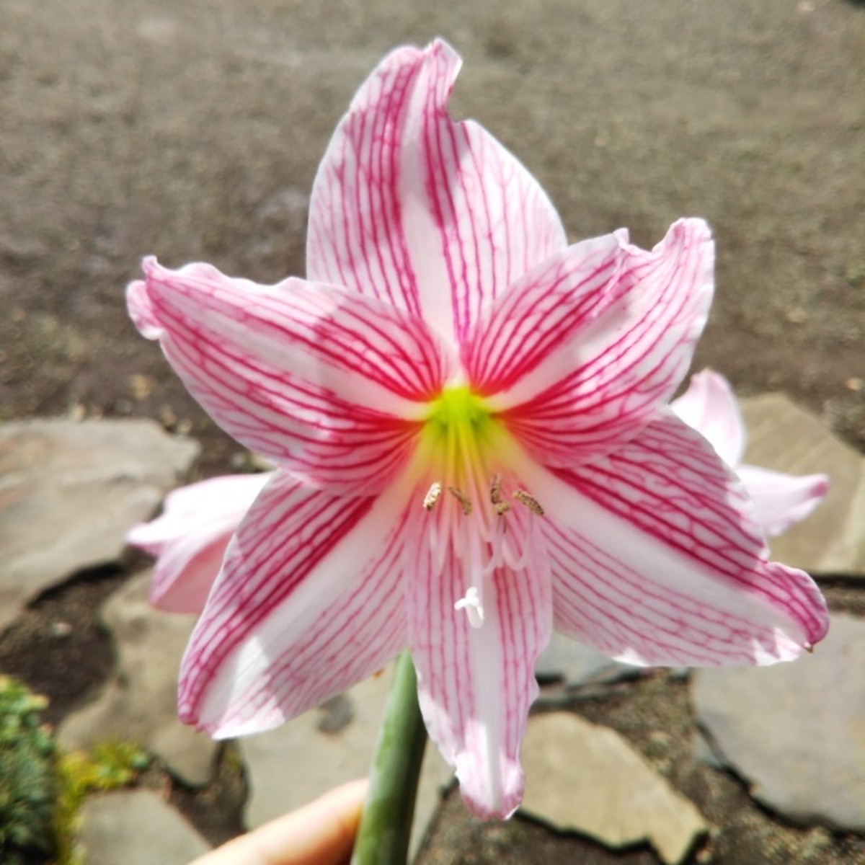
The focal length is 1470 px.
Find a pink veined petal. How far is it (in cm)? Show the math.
Position in the image: (297, 367)
Opposite edges: (130, 293), (416, 424)
Apparent size = √((416 − 130)² + (424 − 293)²) = 315 px
Real size ≈ 5.8 cm
Distance from the camera = focal length × real size ÷ apparent size = 1470 × 5.8 ÷ 315 = 27.1 cm
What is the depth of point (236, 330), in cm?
26.6
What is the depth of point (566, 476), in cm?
29.3
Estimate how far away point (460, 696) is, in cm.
27.6
